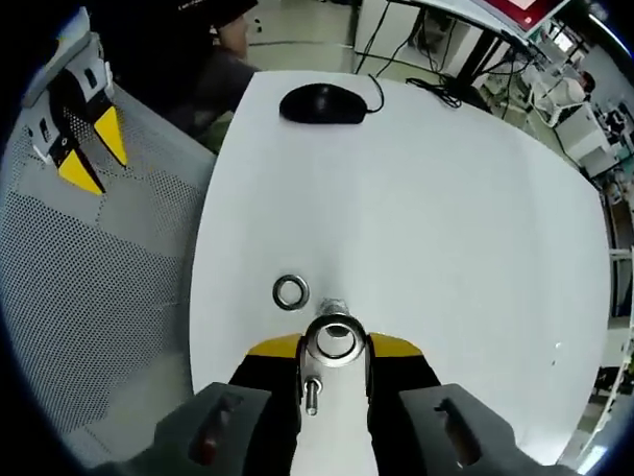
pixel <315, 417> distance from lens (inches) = 7.0
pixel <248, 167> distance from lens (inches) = 9.5
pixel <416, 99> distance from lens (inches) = 10.7
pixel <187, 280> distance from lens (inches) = 9.4
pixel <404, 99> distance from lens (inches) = 10.7
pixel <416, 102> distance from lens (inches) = 10.7
